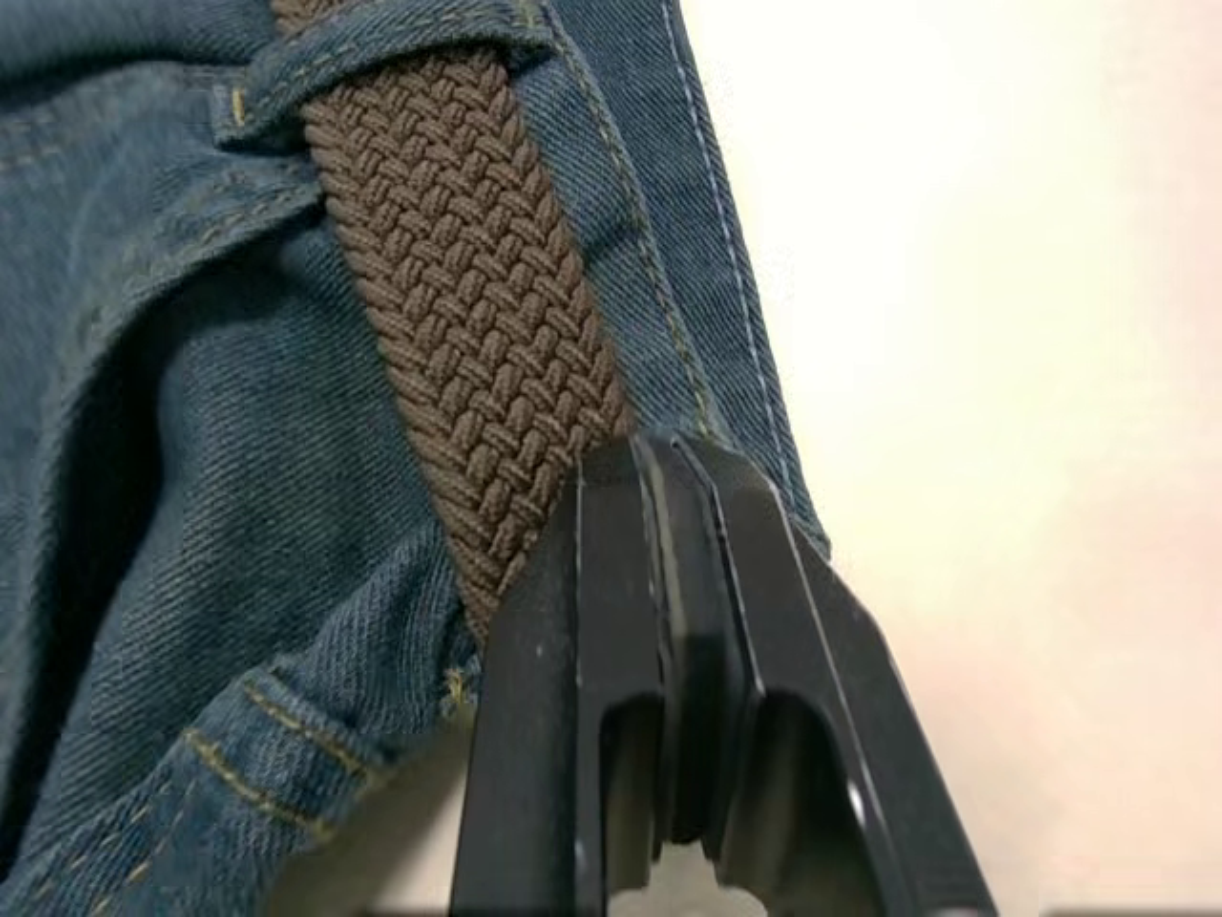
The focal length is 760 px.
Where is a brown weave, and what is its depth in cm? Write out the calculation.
Position in the image: (451, 230)
Edges: (389, 368), (593, 299)
Span in the image = √((593 - 389)² + (368 - 299)²) = 215 px
Actual span ≈ 2.8 cm
Distance = focal length × actual span / span in the image = 760 × 2.8 / 215 = 9.9 cm
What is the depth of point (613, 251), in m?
0.11
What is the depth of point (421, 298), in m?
0.10
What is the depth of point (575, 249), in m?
0.10
